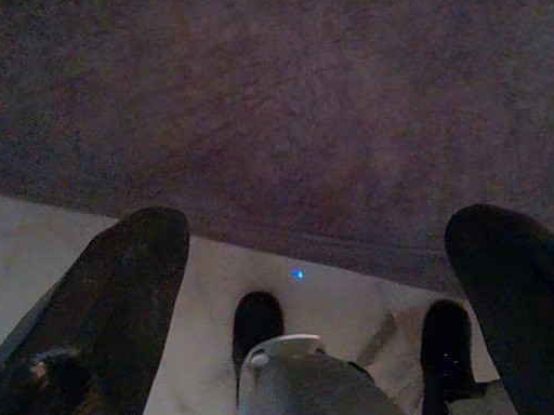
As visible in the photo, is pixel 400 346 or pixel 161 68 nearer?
pixel 161 68

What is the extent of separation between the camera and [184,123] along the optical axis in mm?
188

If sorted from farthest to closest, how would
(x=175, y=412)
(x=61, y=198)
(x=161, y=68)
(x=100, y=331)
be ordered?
(x=175, y=412) → (x=61, y=198) → (x=161, y=68) → (x=100, y=331)

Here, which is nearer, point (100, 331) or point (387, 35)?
point (100, 331)

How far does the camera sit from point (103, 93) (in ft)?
0.60

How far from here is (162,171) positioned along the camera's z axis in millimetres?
196

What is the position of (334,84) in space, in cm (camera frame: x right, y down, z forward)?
(2.6, -5.5, 19.0)

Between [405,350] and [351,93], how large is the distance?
1.747 ft

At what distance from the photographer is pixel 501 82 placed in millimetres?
191

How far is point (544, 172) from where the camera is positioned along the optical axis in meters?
0.19

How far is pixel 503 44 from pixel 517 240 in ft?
0.50

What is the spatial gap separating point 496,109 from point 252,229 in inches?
5.04

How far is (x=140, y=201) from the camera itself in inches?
8.37

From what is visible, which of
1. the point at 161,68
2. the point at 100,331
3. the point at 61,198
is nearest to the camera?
the point at 100,331

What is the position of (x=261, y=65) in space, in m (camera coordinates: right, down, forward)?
(-0.007, -0.063, 0.189)

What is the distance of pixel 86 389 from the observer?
6.0 cm

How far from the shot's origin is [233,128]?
0.623 feet

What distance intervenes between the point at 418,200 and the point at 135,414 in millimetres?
152

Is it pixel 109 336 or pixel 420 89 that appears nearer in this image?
pixel 109 336

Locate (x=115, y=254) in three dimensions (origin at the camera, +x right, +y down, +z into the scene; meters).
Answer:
(-0.027, 0.008, 0.073)

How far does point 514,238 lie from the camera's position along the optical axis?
77 millimetres

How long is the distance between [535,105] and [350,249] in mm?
109

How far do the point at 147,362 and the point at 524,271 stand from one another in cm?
6.8
